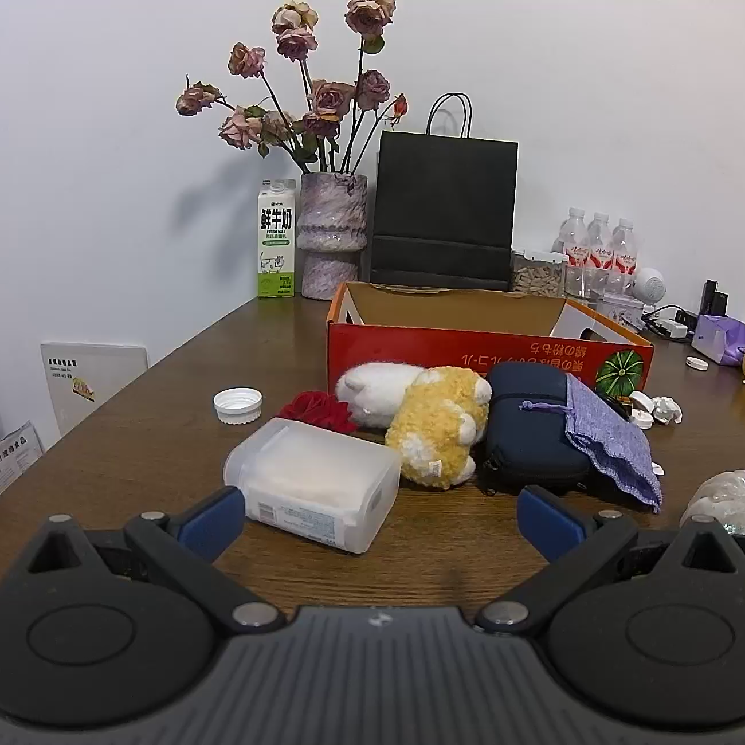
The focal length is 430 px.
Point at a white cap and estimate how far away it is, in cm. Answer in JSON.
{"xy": [238, 404], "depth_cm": 33.6}
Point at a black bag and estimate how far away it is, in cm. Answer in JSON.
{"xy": [446, 212], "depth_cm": 72.8}
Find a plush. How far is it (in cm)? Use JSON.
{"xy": [431, 424], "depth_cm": 25.8}
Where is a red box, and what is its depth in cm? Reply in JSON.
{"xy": [477, 350], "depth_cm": 37.1}
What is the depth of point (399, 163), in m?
0.705
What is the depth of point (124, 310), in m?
0.948
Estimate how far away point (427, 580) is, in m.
0.202
